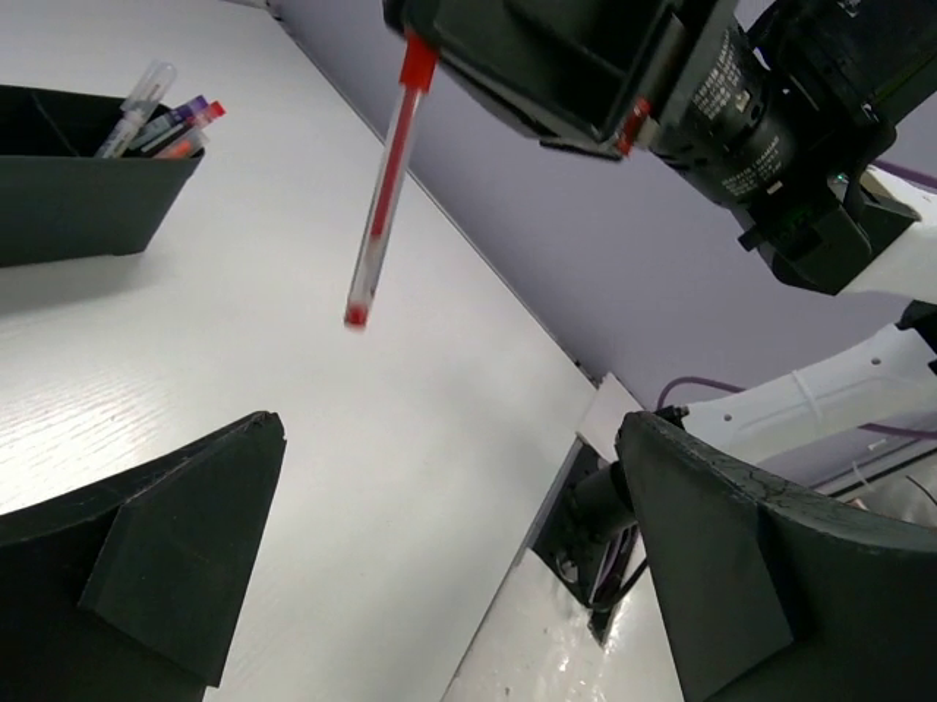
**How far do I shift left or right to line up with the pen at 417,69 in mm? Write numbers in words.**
Eleven millimetres to the left

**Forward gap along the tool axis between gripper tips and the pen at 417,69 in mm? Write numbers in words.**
One hundred millimetres

